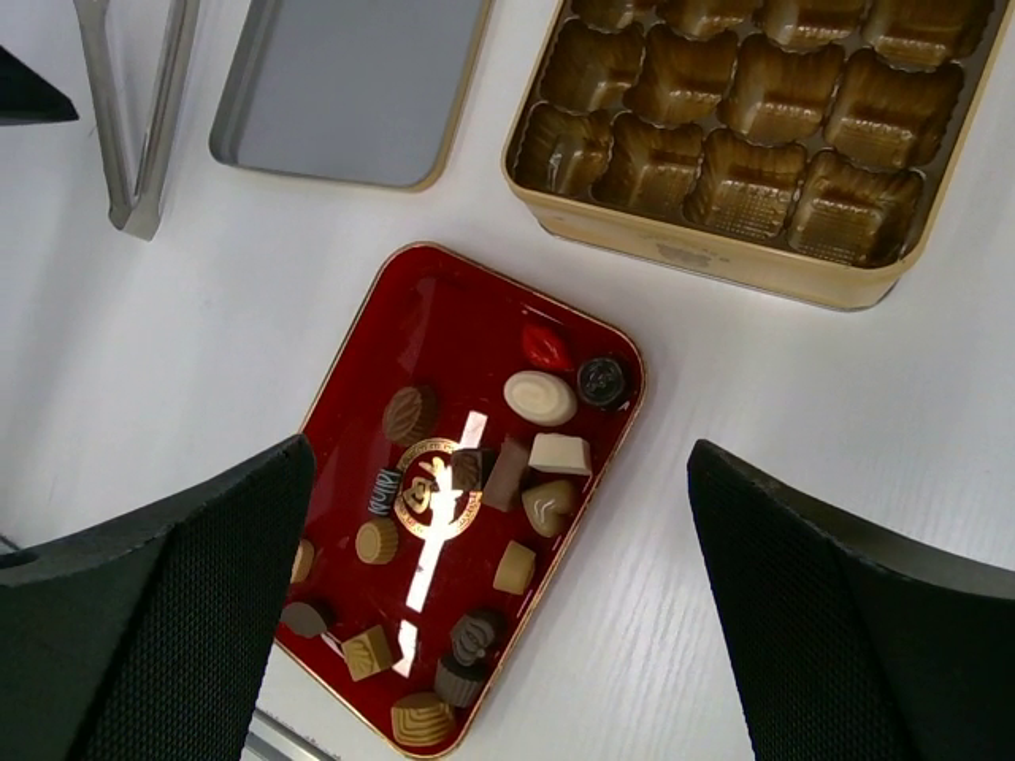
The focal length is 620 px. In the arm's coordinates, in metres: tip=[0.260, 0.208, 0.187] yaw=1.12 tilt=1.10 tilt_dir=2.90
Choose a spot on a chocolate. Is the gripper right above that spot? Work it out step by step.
Chocolate: at (409, 413)
Where the gripper would land: (633, 477)
Offset right in the picture ≈ -0.117 m
Offset up in the picture ≈ 0.035 m
Picture right, in the arm's axes = (cos(yaw), sin(yaw)) = (cos(1.12), sin(1.12)) = (0.436, 0.900)
Picture up, in the arm's axes = (-sin(yaw), cos(yaw)) = (-0.900, 0.436)
Move = offset right × picture right + offset up × picture up = -0.117 × (0.436, 0.900) + 0.035 × (-0.900, 0.436) = (-0.083, -0.090) m
New position = tip + move = (0.260, 0.208) + (-0.083, -0.090) = (0.177, 0.118) m
Distance to move = √((-0.083)² + (-0.090)²) = 0.122 m
Lined up (within 0.02 m)? 0.122 ≥ 0.02, so no
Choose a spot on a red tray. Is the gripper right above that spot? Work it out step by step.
Red tray: at (438, 324)
Where the gripper would land: (633, 477)
Offset right in the picture ≈ -0.108 m
Offset up in the picture ≈ 0.087 m
Picture right, in the arm's axes = (cos(yaw), sin(yaw)) = (cos(1.12), sin(1.12)) = (0.436, 0.900)
Picture up, in the arm's axes = (-sin(yaw), cos(yaw)) = (-0.900, 0.436)
Move = offset right × picture right + offset up × picture up = -0.108 × (0.436, 0.900) + 0.087 × (-0.900, 0.436) = (-0.125, -0.059) m
New position = tip + move = (0.260, 0.208) + (-0.125, -0.059) = (0.135, 0.149) m
Distance to move = √((-0.125)² + (-0.059)²) = 0.138 m
Lined up (within 0.02 m)? 0.138 ≥ 0.02, so no
